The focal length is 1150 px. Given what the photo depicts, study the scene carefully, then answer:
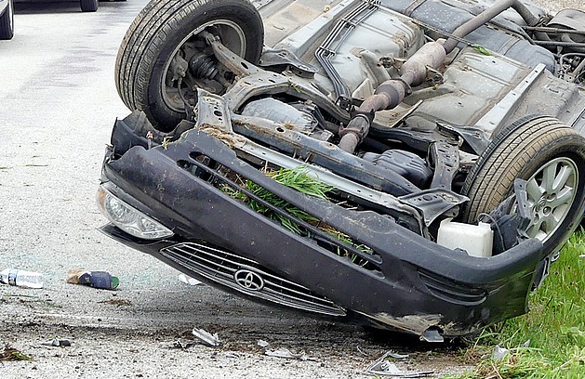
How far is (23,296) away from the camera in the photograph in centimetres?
586

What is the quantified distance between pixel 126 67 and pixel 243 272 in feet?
5.79

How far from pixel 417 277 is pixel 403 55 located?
272cm

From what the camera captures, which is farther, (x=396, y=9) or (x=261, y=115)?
(x=396, y=9)

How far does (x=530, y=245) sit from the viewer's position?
5.10m

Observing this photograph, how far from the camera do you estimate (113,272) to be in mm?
6435

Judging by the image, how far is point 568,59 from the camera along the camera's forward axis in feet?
27.6

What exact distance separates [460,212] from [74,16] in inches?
599

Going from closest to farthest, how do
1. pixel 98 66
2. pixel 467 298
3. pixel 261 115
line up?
pixel 467 298 → pixel 261 115 → pixel 98 66

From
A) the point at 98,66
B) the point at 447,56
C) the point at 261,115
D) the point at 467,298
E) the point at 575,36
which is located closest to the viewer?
the point at 467,298

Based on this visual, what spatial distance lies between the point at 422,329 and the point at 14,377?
5.63 ft

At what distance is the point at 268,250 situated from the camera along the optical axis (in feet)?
16.1

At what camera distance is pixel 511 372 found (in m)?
4.97

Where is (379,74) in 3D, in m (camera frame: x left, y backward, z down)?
(-0.53, -6.95, -0.70)

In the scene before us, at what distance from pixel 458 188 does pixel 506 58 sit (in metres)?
1.66

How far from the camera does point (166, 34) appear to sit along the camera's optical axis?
6281 millimetres

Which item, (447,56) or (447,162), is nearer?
(447,162)

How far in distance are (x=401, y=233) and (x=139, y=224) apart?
4.01 feet

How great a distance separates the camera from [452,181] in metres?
5.80

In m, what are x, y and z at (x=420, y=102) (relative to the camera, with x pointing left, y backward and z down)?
(-0.75, -6.67, -0.51)

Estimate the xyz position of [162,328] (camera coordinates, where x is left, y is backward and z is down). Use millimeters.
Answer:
(621, -5526, 662)

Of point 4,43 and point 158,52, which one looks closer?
point 158,52

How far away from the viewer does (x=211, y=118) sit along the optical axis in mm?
5645
